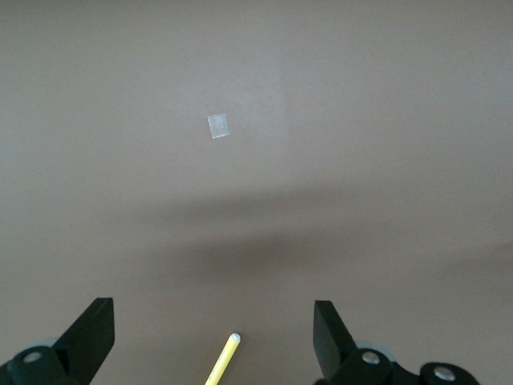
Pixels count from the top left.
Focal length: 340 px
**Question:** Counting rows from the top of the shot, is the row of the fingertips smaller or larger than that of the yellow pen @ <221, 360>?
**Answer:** The row number is smaller for the fingertips.

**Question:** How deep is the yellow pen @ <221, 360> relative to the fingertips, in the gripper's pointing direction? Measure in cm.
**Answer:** Around 30.3 cm to go.

